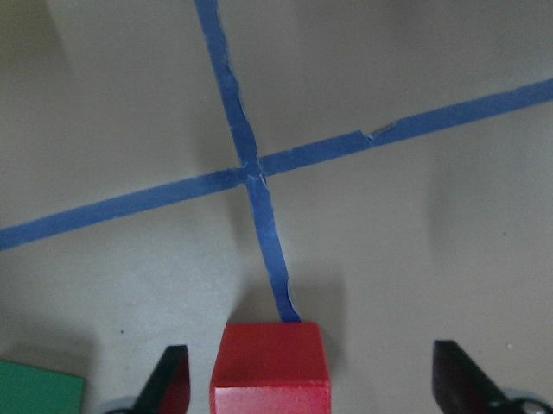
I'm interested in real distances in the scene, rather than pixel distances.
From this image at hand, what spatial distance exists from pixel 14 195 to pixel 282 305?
0.141 meters

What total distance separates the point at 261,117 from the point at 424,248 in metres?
0.103

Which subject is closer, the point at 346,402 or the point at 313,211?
the point at 313,211

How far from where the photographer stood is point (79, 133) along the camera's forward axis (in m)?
0.186

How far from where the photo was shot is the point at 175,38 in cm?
17.8

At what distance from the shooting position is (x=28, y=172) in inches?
7.44

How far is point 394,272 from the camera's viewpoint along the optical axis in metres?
0.202

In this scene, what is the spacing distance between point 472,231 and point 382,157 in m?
0.059

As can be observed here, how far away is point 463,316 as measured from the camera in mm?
208

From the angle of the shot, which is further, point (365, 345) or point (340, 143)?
point (365, 345)

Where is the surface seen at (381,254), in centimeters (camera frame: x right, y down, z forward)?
(5.1, 2.4, 20.0)

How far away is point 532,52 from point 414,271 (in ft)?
0.378

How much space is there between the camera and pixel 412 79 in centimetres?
18.4

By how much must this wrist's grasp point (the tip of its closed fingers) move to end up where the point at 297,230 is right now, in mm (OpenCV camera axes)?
(-2, -46, 37)

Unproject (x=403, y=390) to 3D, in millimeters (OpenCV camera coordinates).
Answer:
(68, 99, 216)

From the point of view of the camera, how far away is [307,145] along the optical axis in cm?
18.9

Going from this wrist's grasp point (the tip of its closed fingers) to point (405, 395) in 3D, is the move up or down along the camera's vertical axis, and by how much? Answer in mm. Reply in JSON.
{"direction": "down", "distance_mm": 44}

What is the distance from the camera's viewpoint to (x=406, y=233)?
198mm

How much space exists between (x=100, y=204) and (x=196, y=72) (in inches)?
3.07

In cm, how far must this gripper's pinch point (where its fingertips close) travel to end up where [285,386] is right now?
1.9

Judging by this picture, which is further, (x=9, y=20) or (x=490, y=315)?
(x=490, y=315)

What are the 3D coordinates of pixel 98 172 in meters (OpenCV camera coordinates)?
(-0.085, -0.017, 0.190)

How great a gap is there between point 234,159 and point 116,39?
74mm

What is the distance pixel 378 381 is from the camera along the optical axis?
0.215m

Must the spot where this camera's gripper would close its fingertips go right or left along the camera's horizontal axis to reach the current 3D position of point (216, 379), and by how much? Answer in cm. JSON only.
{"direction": "left", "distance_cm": 3.8}
